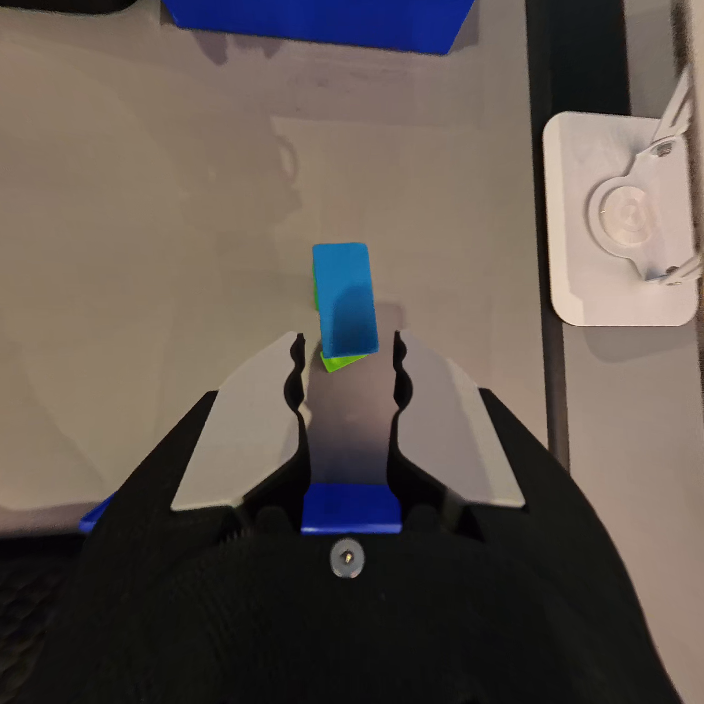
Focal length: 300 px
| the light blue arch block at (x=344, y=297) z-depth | 15.9 centimeters |
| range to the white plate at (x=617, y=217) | 30.2 centimeters |
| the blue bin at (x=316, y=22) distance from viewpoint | 27.2 centimeters |
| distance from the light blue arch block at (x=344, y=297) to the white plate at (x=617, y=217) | 32.9 centimeters |
